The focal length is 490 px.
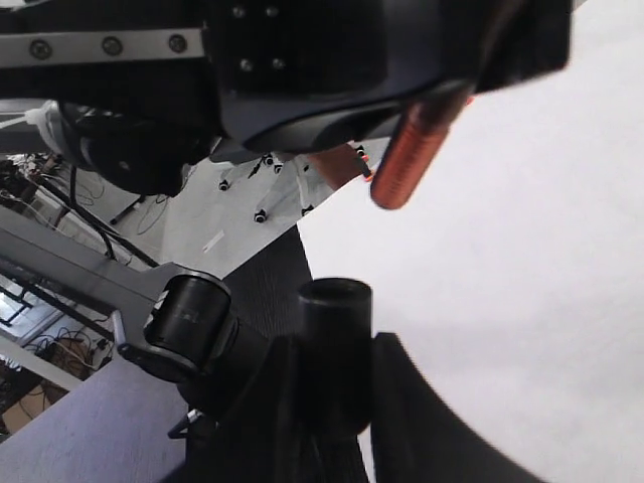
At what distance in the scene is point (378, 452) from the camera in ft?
0.32

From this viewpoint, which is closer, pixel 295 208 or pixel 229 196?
pixel 295 208

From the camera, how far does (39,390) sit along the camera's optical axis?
8.197ft

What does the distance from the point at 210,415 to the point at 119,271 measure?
186 mm

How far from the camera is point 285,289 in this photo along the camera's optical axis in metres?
0.67

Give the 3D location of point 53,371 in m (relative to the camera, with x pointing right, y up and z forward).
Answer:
(-1.290, -0.708, 2.352)

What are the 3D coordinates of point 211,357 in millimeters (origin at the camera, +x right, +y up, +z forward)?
(-111, -130, 475)

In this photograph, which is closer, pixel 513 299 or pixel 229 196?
pixel 513 299

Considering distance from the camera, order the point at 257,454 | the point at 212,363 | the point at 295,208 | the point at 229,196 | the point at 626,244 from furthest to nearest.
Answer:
the point at 229,196, the point at 295,208, the point at 212,363, the point at 626,244, the point at 257,454

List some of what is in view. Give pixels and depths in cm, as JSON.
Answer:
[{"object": "sleeve", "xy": [334, 342], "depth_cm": 10.6}]

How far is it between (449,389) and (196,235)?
2.80 m

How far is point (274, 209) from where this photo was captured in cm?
262.0

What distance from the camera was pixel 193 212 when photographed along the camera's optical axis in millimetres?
3356

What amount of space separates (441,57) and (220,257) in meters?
2.67

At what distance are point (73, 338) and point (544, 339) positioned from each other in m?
2.91

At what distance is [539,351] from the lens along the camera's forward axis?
15.49 inches

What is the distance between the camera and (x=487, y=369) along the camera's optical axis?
0.41 metres

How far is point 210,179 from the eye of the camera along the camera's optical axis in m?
3.54
